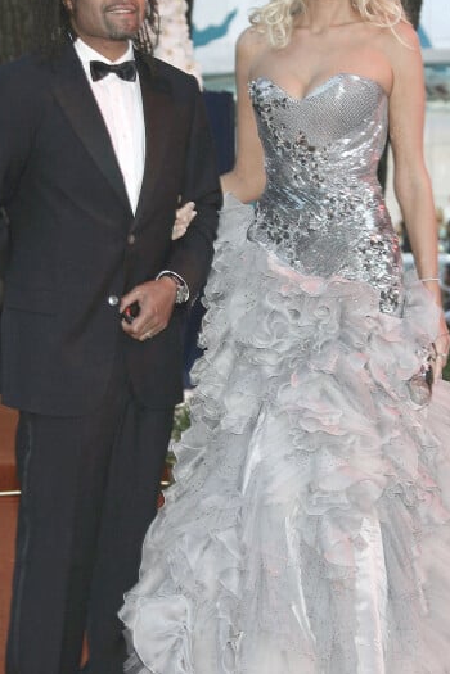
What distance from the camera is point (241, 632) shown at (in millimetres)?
3709

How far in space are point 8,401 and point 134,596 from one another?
601 mm

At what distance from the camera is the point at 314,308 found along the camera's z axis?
3.88m

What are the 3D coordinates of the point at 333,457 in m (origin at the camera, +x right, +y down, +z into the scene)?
(0.27, 0.30, 3.72)

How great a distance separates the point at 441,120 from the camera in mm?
32426

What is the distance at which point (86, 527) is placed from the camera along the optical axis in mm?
3792

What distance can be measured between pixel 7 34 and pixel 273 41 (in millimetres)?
8997

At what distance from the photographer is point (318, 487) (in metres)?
3.69

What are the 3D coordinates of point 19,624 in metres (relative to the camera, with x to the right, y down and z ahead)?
(-0.51, 0.71, 3.74)

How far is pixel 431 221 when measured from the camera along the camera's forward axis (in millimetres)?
4050

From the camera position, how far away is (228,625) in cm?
371

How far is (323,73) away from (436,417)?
97cm

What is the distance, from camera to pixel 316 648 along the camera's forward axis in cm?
367

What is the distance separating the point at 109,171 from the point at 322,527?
1.02m

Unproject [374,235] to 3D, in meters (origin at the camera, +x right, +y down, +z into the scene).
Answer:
(0.40, -0.27, 3.97)

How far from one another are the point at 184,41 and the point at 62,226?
413cm

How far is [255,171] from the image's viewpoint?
424cm

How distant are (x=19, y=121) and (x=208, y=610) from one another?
4.24 ft
